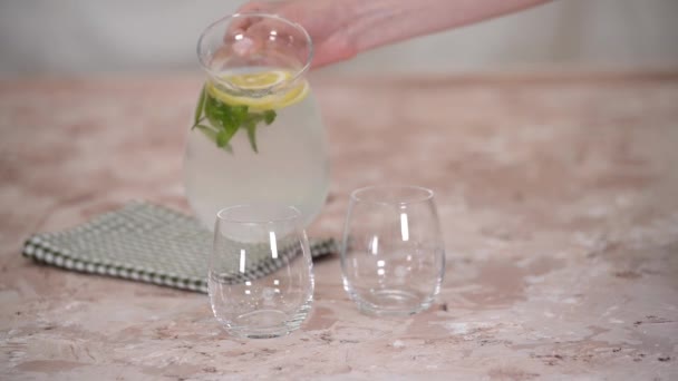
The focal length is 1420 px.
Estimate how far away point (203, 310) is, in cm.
128.1
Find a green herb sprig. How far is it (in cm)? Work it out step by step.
Position in the image: (228, 120)
Opposite edges: (195, 114), (270, 124)
Size in pixels = √((270 - 195)² + (124 - 114)²) = 76 px
Actual size ≈ 6.7 cm
Distance from the camera = focal length × actual size / size in pixels = 1420 × 6.7 / 76 = 125.2 cm
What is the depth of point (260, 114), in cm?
125.8
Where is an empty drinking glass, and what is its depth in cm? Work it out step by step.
Position in the image: (260, 271)
Opposite edges: (259, 205), (262, 336)
Size in pixels = √((262 - 259)² + (336 - 205)²) = 131 px
Actual size ≈ 11.0 cm
Distance from the camera = focal length × actual size / size in pixels = 1420 × 11.0 / 131 = 119.2 cm
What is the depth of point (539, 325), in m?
1.223
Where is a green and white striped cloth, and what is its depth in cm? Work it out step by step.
Position in the image: (147, 248)
Opposite edges: (27, 242), (335, 251)
Size in pixels = √((335 - 27)² + (251 - 242)²) = 308 px
Actual size ≈ 30.9 cm
Distance from the camera = focal length × actual size / size in pixels = 1420 × 30.9 / 308 = 142.5 cm
